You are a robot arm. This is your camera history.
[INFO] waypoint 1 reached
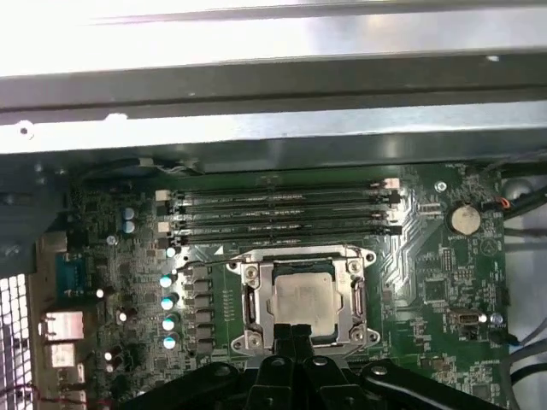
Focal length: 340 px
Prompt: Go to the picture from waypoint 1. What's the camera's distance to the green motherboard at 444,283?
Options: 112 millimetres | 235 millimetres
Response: 235 millimetres

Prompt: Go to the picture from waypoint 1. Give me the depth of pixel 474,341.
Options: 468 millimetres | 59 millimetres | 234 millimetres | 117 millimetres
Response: 234 millimetres

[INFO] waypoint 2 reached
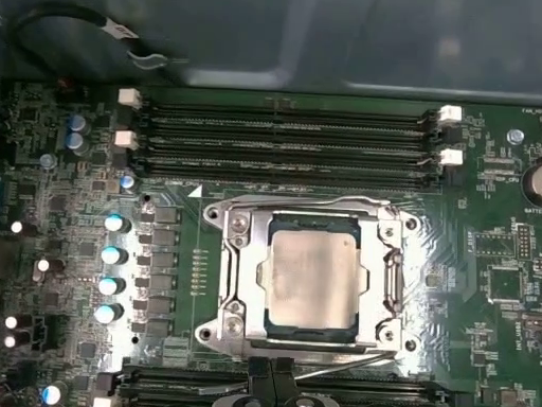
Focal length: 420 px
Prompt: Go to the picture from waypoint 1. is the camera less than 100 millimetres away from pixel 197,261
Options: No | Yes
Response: No

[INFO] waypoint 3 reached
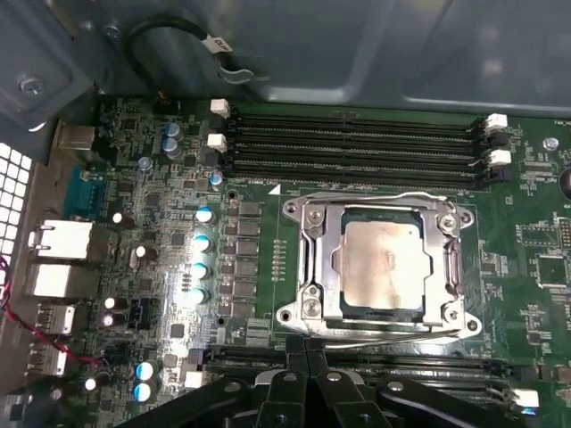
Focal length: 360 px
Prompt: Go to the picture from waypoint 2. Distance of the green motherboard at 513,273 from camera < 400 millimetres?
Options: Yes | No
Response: Yes

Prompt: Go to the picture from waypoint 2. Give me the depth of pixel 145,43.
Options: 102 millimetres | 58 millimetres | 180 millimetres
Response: 180 millimetres

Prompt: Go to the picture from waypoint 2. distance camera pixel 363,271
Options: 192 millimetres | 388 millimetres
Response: 192 millimetres

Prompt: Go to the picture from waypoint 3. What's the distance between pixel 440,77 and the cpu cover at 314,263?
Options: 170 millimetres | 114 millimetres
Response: 114 millimetres

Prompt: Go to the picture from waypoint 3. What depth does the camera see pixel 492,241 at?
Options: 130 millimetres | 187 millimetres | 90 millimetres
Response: 187 millimetres

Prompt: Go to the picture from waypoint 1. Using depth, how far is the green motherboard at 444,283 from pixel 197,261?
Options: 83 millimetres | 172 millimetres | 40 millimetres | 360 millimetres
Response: 172 millimetres

